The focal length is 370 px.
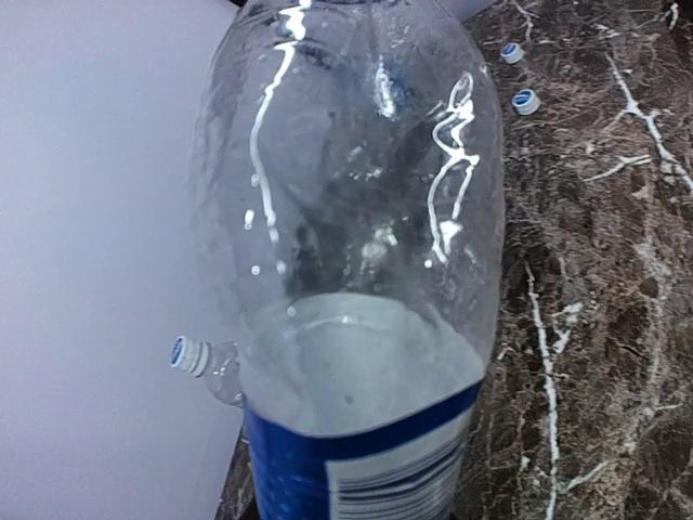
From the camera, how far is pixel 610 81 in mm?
291

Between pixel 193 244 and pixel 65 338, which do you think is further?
pixel 193 244

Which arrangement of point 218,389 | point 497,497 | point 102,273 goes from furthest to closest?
point 102,273
point 218,389
point 497,497

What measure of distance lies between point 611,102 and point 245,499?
2.307 feet

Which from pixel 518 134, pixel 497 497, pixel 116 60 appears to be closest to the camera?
pixel 497 497

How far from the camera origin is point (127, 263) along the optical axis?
548 millimetres

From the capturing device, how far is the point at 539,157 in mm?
342

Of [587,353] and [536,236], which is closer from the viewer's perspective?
[587,353]

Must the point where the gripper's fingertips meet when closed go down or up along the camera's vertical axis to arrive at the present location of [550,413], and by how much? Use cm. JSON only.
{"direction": "down", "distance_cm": 5.9}

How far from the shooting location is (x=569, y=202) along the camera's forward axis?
0.963 feet

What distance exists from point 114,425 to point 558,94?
0.781 m

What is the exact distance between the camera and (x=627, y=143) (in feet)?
0.843

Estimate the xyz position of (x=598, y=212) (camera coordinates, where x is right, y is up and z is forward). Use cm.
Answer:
(22.5, 4.2, 26.5)

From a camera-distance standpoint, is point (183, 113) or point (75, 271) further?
point (183, 113)

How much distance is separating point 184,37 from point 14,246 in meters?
0.544

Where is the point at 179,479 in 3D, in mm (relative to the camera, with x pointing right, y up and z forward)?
(-274, -377, 527)

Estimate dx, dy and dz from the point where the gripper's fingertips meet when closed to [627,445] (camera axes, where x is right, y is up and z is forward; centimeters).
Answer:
(18.9, -6.8, 7.9)

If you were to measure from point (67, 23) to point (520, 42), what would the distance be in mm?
829

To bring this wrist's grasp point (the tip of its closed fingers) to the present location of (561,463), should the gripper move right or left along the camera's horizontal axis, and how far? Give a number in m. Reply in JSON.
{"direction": "right", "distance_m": 0.157}

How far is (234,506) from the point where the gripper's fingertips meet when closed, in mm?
551

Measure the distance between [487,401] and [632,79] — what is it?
354 mm

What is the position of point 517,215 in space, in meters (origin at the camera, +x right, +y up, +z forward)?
(0.179, 0.046, 0.340)

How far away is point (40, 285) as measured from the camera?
455 mm

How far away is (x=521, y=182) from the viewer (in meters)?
0.352

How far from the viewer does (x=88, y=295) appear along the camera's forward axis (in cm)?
50.1

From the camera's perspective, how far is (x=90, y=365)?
48.4 cm

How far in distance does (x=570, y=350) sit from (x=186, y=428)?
22.91 inches
